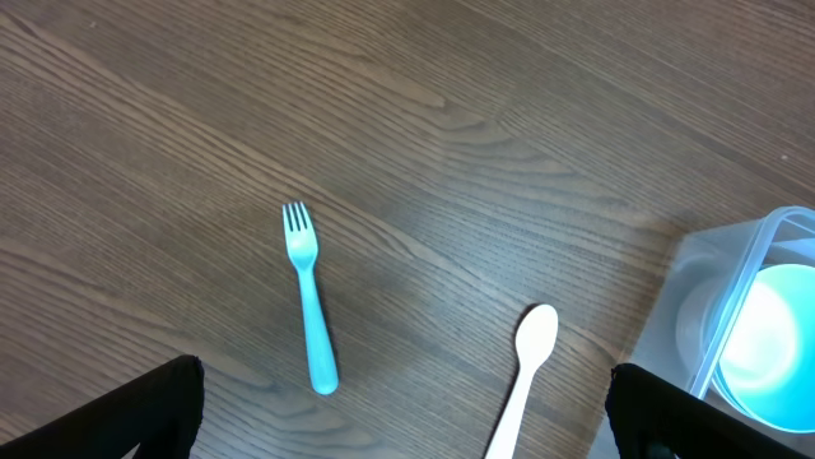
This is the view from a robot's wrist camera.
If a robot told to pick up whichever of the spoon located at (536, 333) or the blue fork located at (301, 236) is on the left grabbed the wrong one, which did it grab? The spoon
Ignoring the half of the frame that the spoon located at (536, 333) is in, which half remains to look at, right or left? Left
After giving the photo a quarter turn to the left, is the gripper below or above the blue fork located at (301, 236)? Above
